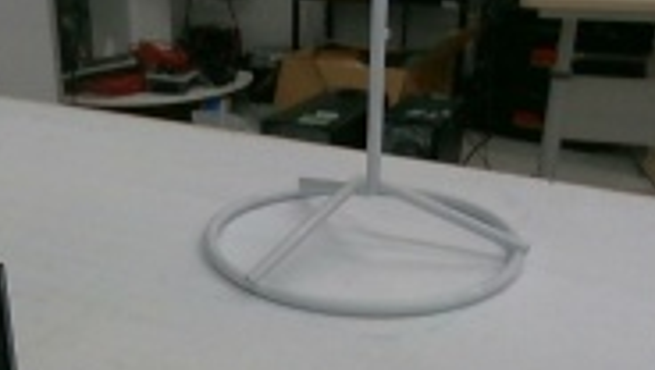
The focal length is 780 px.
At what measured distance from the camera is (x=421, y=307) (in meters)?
0.282

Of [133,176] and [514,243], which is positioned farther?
[133,176]

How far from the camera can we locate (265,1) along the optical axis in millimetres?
3408

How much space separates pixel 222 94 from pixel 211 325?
277.4 centimetres

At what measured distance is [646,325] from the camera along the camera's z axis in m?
0.280

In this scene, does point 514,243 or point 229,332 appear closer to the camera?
point 229,332

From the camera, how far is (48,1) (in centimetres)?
271.0

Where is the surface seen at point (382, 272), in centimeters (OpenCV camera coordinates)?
(2.2, 3.6, 31.6)

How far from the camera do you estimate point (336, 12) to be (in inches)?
132.65

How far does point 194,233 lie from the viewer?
0.348m

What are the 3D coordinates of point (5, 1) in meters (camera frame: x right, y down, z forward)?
(-1.062, -0.601, 2.529)

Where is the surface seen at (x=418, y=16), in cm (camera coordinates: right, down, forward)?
(34.5, -65.6, 319.1)

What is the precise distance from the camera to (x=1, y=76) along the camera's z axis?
8.366ft

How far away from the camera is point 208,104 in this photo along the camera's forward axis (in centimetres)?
298.5

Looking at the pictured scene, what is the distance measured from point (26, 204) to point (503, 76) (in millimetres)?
2323

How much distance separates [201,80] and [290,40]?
0.542 metres

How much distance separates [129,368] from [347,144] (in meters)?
1.515

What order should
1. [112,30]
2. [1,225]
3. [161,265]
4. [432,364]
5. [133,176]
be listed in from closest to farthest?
[432,364], [161,265], [1,225], [133,176], [112,30]

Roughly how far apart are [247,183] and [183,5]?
10.140 feet

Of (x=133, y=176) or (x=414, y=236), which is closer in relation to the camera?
(x=414, y=236)

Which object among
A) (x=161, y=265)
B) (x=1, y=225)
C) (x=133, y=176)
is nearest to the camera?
(x=161, y=265)

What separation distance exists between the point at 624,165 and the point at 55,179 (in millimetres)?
2529

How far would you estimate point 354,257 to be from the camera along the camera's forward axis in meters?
0.328
